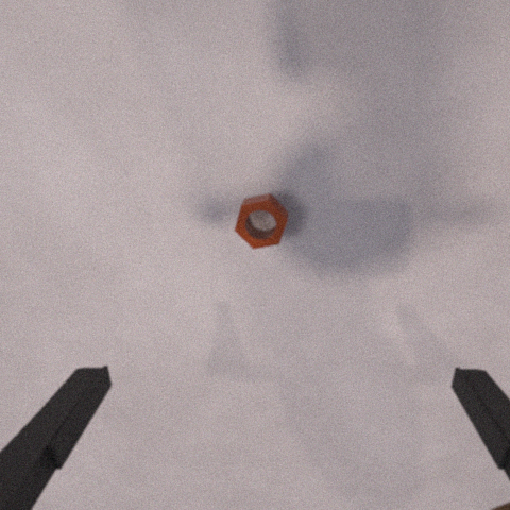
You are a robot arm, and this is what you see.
how much do we translate the arm in the plane normal to the approach direction to target the nut located at column 252, row 232 -> 2 cm to the left, then 0 cm up.
How much space is there between your fingertips and the spot at column 380, row 474? -> About 25 cm.
Please say whether the spot at column 339, row 426 lies to the right of the robot's hand. Yes or no? -> Yes.
How far does the arm still need to advance before the fingertips are even with the nut located at column 252, row 232? -> About 11 cm.
